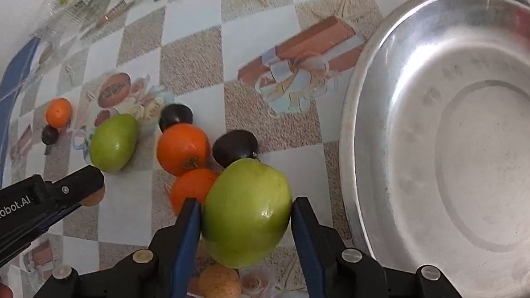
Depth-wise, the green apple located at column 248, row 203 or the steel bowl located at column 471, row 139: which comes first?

the green apple

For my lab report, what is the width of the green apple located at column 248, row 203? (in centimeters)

~3.6 cm

